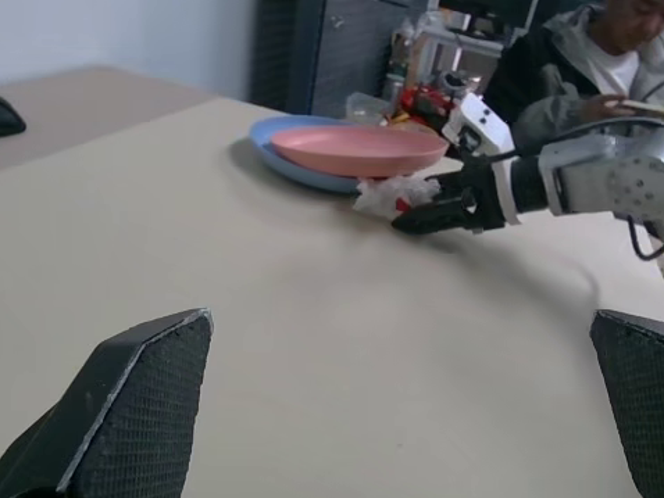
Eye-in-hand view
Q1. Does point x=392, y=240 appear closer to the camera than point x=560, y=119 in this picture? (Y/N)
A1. Y.

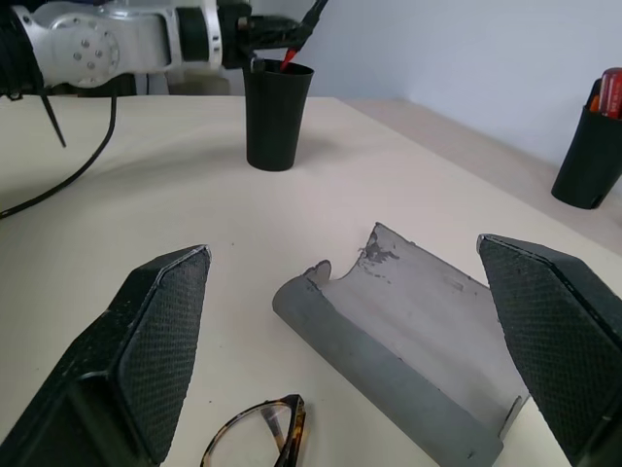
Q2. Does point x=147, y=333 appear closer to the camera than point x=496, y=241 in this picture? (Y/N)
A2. Y.

